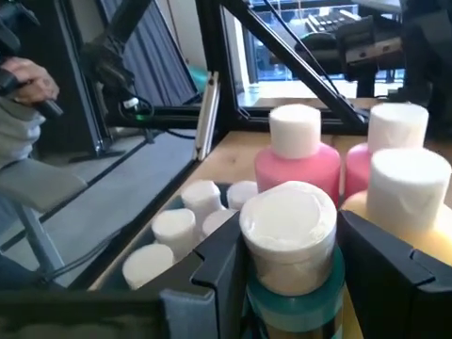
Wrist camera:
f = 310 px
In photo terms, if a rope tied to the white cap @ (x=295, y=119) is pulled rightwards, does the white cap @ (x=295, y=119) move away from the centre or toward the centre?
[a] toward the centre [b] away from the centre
b
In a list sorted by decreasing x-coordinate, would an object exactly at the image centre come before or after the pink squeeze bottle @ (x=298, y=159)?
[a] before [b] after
b
